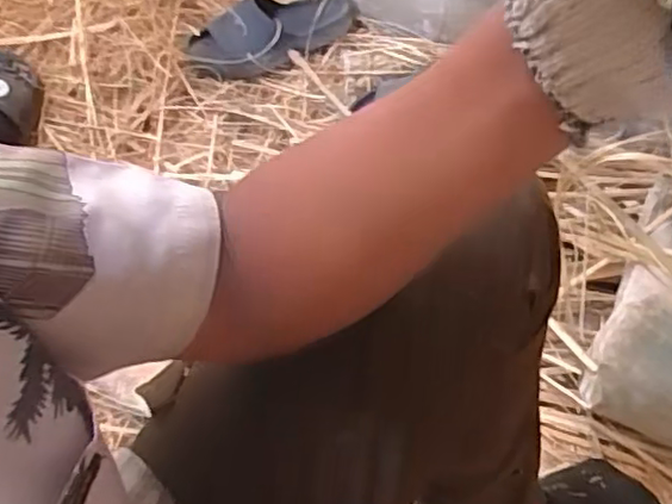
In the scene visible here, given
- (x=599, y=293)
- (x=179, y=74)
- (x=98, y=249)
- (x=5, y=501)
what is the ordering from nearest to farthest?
(x=5, y=501)
(x=98, y=249)
(x=599, y=293)
(x=179, y=74)

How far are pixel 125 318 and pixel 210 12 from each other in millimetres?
1014

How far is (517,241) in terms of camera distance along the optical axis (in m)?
0.384

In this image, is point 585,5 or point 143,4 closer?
point 585,5

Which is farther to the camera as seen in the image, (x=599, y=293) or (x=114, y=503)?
(x=599, y=293)

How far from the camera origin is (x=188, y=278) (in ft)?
1.084

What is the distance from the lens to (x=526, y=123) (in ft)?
0.812

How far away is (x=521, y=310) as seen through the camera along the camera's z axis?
0.415 meters

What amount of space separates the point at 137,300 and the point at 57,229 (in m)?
0.044

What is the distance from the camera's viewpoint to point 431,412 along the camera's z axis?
1.426 ft

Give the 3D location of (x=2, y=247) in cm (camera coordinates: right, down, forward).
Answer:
(-12.6, -0.2, 28.5)

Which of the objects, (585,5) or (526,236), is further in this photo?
(526,236)

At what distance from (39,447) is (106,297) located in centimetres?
6.3

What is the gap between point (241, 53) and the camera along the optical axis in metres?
1.125

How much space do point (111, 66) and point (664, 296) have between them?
85.6cm

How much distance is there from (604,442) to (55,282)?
0.645 metres

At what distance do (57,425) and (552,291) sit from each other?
28.5 centimetres

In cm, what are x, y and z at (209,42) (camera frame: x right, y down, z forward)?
(-20.0, -33.6, 115.6)

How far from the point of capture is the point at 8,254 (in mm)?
286

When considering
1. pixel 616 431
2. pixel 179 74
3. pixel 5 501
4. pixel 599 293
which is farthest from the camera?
pixel 179 74

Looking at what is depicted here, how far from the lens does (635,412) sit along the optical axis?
27.54 inches

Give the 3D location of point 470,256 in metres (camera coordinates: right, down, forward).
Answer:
(0.073, 0.002, 0.384)

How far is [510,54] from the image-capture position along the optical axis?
231mm
